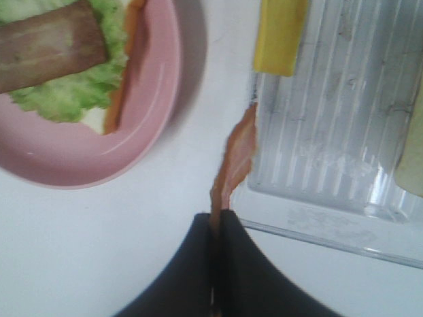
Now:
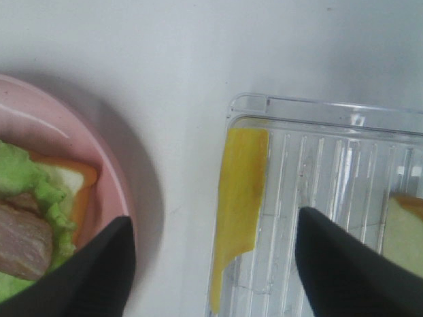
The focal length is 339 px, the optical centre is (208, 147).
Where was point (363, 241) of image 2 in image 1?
[402, 70]
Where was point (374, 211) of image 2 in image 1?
[416, 38]
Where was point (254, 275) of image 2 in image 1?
[289, 103]
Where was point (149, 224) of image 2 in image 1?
[192, 52]
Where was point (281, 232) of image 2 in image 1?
[320, 61]
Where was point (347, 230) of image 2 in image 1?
[387, 57]
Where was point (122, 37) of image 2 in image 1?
out of view
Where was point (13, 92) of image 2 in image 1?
out of view
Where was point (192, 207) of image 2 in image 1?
[234, 36]
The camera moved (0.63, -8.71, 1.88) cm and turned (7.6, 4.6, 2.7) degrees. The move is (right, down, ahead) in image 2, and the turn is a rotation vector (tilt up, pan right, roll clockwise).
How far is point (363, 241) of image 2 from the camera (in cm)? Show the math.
Same point in image 1: (402, 70)
Lens distortion: small
Without the rotation = (402, 70) rotated by (-7.6, -4.6, -2.7) degrees = (361, 110)
Shift in y = 110 − 241 = -131 px
Pixels from centre = 110 − 147 = -37 px
Depth = (focal length × move down − pixels from centre × move ahead) ÷ shift = (339 × (-8.71) − (-37) × 1.88) ÷ (-131) = (-2952.69 − (-69.56)) ÷ (-131) = -2883.13 ÷ (-131) = 22.0 cm
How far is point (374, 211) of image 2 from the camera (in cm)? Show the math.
Same point in image 1: (416, 38)
Lens distortion: small
Without the rotation = (416, 38) rotated by (-7.6, -4.6, -2.7) degrees = (370, 81)
Shift in y = 81 − 211 = -130 px
Pixels from centre = 81 − 147 = -66 px
Depth = (focal length × move down − pixels from centre × move ahead) ÷ shift = (339 × (-8.71) − (-66) × 1.88) ÷ (-130) = (-2952.69 − (-124.08)) ÷ (-130) = -2828.61 ÷ (-130) = 21.8 cm
